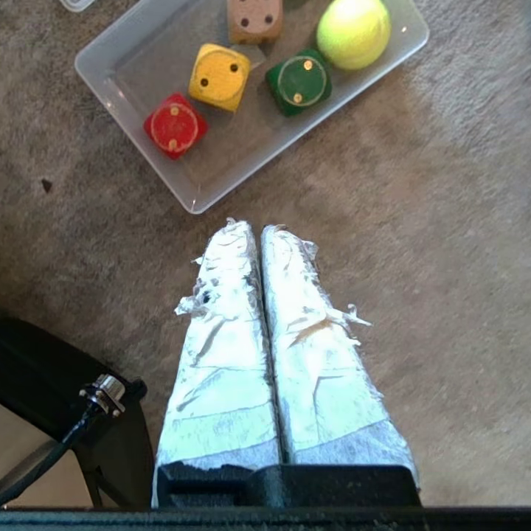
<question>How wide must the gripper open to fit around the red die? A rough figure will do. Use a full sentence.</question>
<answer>The red die has a width of 51 mm.</answer>
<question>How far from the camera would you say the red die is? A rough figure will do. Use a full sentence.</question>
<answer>The red die is at a depth of 457 mm.</answer>
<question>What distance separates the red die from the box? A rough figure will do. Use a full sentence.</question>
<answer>Between the red die and the box, the distance is 76 mm.</answer>
